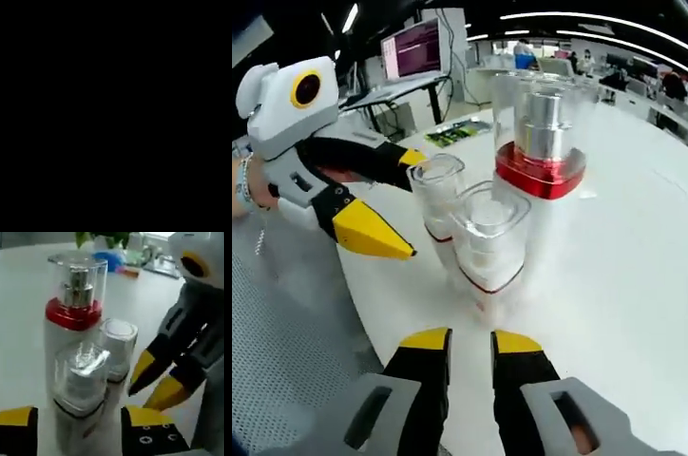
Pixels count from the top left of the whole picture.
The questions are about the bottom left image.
Is the tall red-collared pump bottle at x=74, y=313 or is the spot at pixel x=39, y=318 the farther one from the camera? Answer: the spot at pixel x=39, y=318
Is the spot at pixel x=78, y=397 or the spot at pixel x=116, y=299 the nearer one? Answer: the spot at pixel x=78, y=397
How far is the spot at pixel x=81, y=439 beyond the spot at pixel x=170, y=438 as seen from the camera? (in inches) No need to be exact. Answer: 2 in
From the spot at pixel x=170, y=438, how far is the tall red-collared pump bottle at x=74, y=313? (in inches) No need to be exact. Answer: 4 in
What's the range from the camera to the spot at pixel x=171, y=301? (in inches) No need to be exact. Answer: 23 in
Checking: how far is the spot at pixel x=78, y=397 from the spot at pixel x=171, y=301? (in inches) No need to be exact. Answer: 21 in
Camera distance of the spot at pixel x=68, y=245? (in inches) No need to be exact. Answer: 53 in
